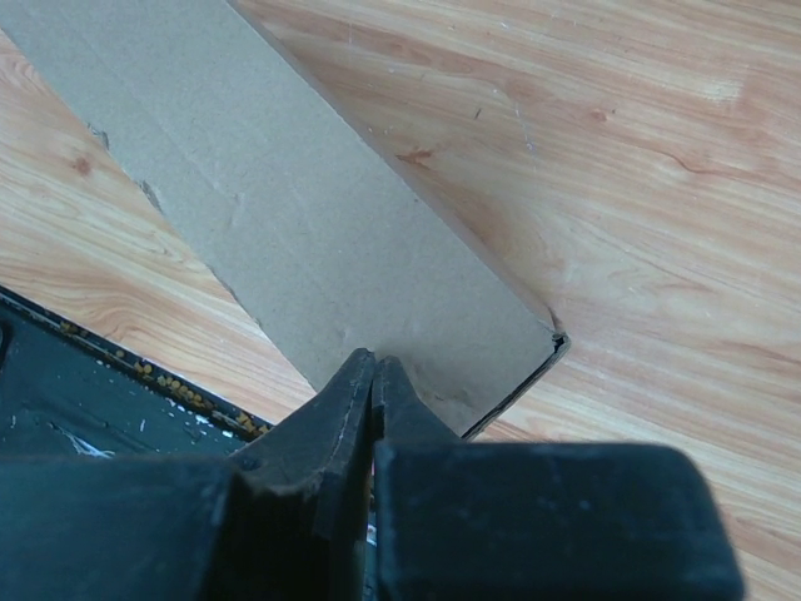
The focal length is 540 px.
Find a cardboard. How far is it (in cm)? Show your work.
Location: (356, 268)
Edges: (196, 252), (337, 111)
Size in pixels = √((337 − 196)² + (252 − 111)²) = 199 px
Actual size ≈ 6.0 cm
Distance from the camera = focal length × actual size ÷ size in pixels = 540 × 6.0 ÷ 199 = 16.3 cm
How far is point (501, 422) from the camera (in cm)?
33.3
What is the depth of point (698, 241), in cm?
30.4
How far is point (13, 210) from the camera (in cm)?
42.7
